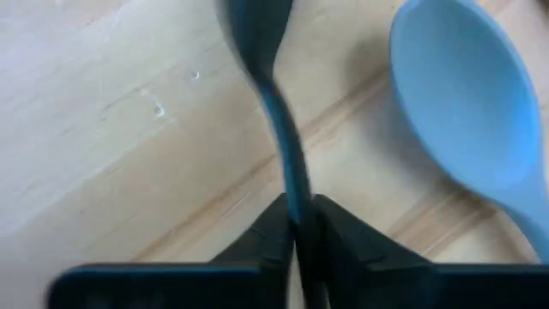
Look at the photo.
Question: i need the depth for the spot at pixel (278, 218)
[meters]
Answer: 0.082 m

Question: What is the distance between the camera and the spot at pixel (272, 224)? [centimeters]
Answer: 7.8 cm

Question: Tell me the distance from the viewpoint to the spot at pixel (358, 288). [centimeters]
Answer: 6.2 cm

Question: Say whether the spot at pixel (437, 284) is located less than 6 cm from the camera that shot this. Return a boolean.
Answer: true

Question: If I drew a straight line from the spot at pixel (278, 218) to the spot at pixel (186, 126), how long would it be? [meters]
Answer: 0.047 m

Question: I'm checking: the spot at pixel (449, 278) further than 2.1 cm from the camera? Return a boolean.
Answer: true

